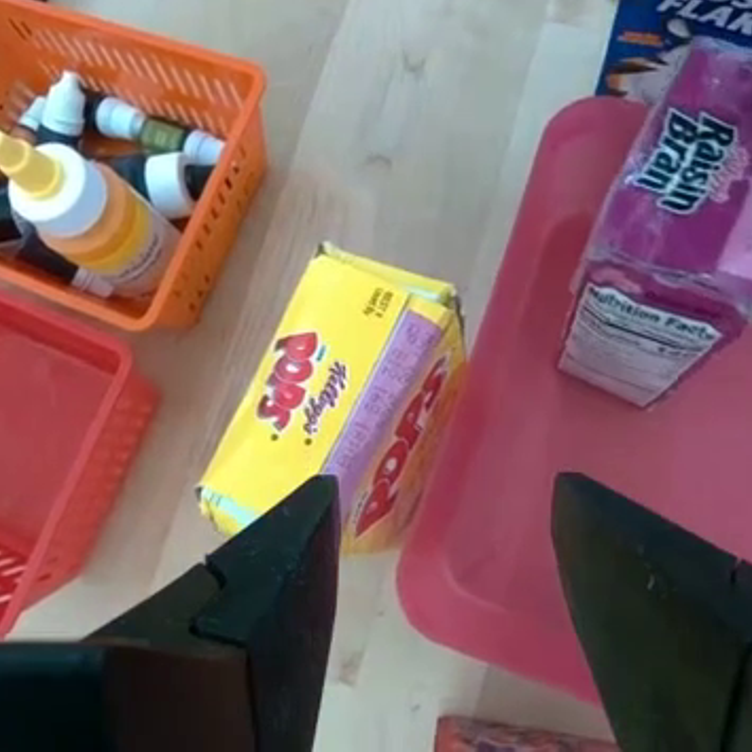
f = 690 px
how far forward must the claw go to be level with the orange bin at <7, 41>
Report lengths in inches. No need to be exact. 9 inches
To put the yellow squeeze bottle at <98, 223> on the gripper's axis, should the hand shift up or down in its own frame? up
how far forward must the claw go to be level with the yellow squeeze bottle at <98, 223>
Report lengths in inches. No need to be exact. 5 inches
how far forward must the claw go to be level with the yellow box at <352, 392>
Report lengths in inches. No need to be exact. 2 inches
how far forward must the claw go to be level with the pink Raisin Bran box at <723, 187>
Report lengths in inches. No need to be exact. 3 inches
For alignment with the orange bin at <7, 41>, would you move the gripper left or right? left
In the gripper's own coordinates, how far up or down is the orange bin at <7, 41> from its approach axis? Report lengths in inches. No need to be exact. up: 4 inches
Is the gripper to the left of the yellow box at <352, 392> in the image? no
